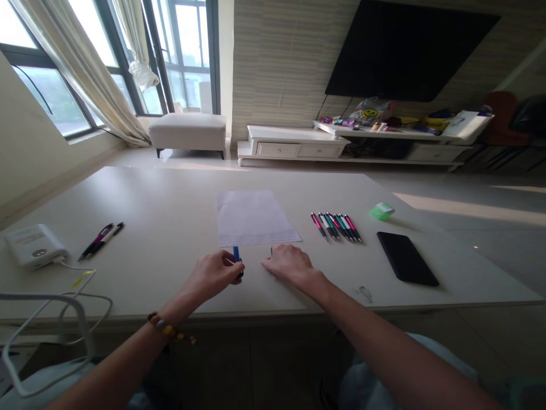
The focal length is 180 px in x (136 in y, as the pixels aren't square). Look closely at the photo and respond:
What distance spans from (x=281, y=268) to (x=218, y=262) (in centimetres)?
11.4

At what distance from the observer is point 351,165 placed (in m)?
2.07

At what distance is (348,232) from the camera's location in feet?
1.77

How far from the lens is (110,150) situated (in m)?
1.56

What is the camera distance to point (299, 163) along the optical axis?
6.582ft

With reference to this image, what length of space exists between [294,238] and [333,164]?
1803mm

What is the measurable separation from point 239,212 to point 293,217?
167 mm

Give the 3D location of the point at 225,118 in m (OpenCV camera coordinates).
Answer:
(-0.555, -1.339, 2.004)

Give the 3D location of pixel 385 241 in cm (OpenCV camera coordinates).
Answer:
(29.1, 12.7, 53.4)

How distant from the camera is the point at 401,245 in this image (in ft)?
1.73

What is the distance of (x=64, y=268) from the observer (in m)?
0.30

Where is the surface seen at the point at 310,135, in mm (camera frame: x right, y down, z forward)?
(375, -972, 1949)

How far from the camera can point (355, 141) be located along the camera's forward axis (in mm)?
2018

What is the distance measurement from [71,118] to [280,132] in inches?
71.43

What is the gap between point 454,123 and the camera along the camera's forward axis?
200.0 centimetres

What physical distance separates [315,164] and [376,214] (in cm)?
154.8

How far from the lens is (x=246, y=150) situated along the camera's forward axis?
1.85 meters
